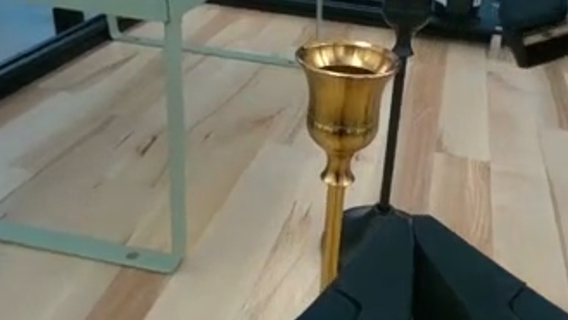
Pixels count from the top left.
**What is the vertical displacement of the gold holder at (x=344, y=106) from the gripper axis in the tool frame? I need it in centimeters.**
up 0.8

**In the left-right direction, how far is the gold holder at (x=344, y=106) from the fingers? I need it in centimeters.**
left 1.6

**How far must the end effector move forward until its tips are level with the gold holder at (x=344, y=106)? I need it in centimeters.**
7.2

